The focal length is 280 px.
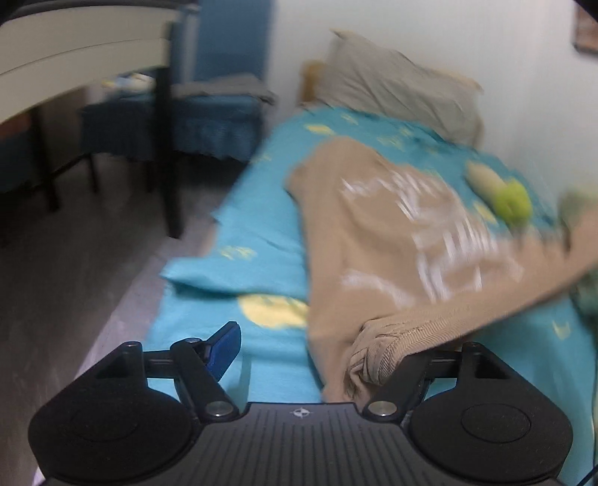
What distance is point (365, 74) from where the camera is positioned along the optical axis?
87.7cm

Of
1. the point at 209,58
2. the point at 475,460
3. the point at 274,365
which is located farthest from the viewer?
the point at 209,58

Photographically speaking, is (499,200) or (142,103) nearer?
(499,200)

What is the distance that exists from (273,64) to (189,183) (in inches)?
27.18

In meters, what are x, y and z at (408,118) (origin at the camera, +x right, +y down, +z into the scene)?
(0.417, -0.554, 0.931)

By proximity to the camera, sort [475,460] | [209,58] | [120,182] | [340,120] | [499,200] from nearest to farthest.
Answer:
[475,460] < [499,200] < [340,120] < [209,58] < [120,182]

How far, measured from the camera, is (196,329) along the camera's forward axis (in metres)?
0.23

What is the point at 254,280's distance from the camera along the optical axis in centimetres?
27.0

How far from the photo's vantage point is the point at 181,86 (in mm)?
895

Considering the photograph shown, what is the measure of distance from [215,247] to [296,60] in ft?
3.79

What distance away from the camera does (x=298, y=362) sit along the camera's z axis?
21.8 centimetres

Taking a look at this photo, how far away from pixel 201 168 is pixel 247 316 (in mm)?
1263

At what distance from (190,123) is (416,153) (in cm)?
78.1

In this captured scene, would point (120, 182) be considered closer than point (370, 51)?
No

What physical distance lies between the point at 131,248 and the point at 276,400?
88.8cm

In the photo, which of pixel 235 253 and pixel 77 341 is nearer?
pixel 235 253

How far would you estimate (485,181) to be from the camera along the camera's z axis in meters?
0.55

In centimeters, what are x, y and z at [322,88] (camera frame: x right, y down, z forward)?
(8.3, -68.5, 96.0)

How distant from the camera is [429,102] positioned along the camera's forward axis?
89.5 cm

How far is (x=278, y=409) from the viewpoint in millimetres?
60

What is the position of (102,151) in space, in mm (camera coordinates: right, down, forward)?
(-872, -476, 923)

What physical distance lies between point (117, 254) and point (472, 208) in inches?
41.76

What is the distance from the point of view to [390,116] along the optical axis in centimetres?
93.5
